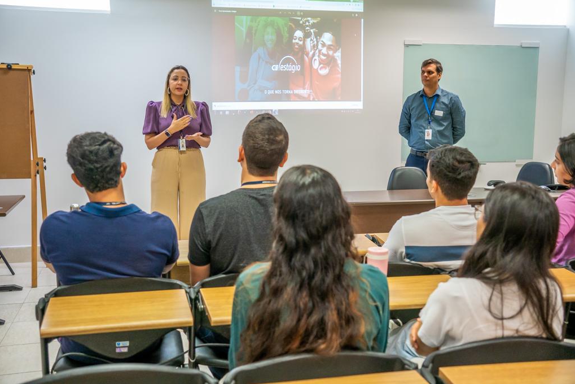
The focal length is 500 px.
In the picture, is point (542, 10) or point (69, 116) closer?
point (69, 116)

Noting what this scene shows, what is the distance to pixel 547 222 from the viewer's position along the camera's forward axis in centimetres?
139

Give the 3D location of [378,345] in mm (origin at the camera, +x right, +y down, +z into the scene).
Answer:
(246, 416, 1364)

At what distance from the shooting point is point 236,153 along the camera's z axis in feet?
16.9

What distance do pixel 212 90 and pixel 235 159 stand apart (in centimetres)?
72

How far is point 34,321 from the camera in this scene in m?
3.29

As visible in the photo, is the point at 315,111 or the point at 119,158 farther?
the point at 315,111

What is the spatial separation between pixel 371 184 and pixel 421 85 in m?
1.20

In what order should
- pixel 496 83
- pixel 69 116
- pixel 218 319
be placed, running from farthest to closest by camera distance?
pixel 496 83 > pixel 69 116 > pixel 218 319

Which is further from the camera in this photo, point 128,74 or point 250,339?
point 128,74

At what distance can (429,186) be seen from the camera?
7.40 ft

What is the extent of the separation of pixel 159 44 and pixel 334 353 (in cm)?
425

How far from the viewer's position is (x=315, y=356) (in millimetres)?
1164

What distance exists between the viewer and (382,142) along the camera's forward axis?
5477 mm

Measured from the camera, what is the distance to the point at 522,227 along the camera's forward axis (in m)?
1.39

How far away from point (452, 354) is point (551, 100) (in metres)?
5.42

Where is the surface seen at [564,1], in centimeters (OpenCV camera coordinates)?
(315, -216, 574)

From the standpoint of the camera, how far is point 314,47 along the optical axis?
517 cm

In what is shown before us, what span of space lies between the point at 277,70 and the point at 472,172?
10.7ft

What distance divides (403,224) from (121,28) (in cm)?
369

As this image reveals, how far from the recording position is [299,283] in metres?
1.22

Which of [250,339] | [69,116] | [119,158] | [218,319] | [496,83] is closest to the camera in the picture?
[250,339]

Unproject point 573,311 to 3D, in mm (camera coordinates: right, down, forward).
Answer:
(1301, 544, 2301)
